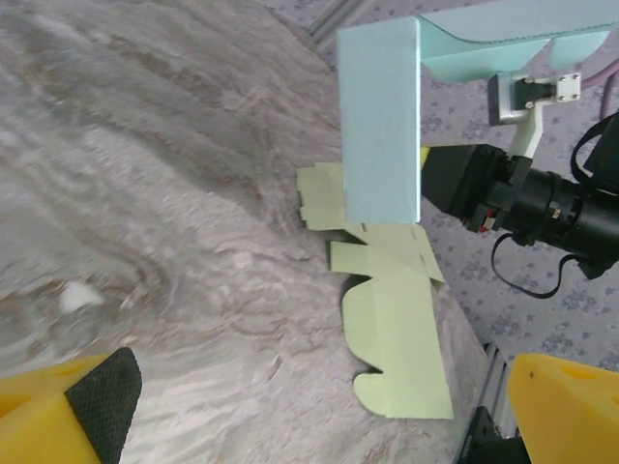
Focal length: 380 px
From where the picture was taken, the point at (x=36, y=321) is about 0.192 m away.
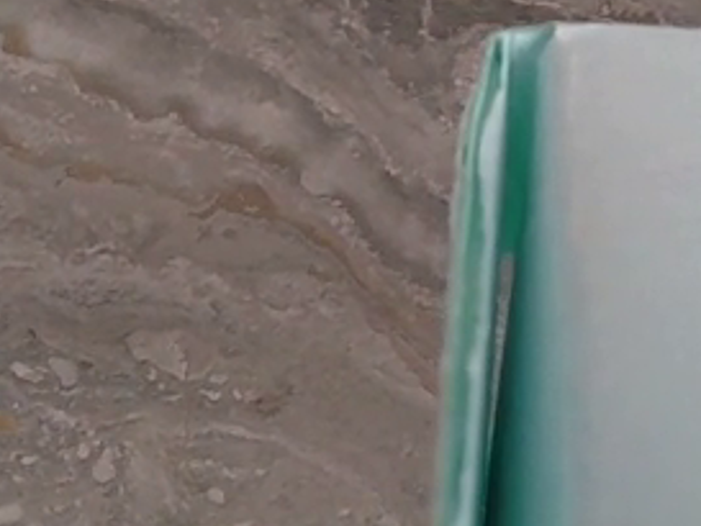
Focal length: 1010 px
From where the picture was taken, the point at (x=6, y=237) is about 0.176 m away.
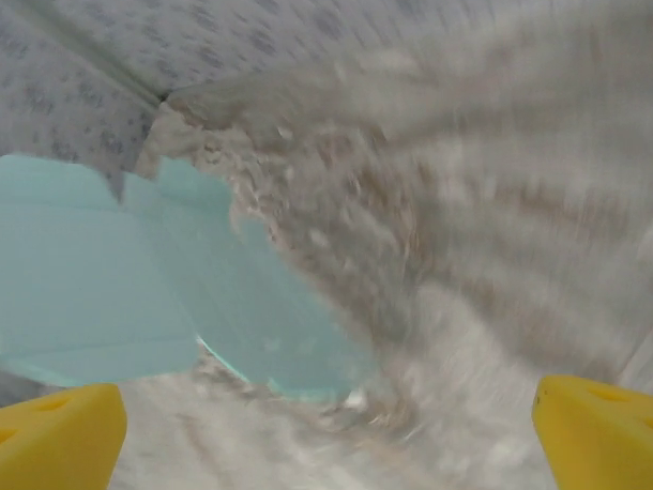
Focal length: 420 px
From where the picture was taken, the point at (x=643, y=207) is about 0.326 m away.
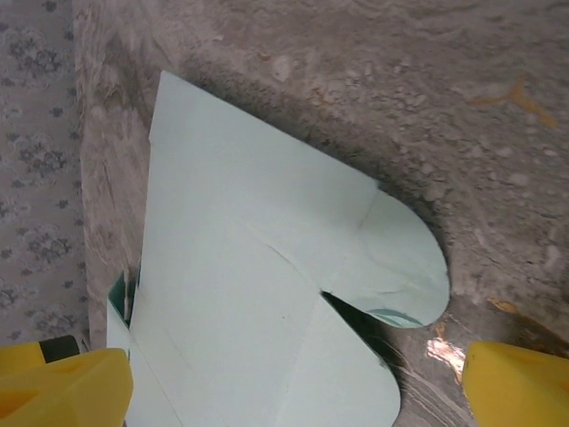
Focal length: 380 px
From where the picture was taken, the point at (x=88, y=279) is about 0.472 m away.
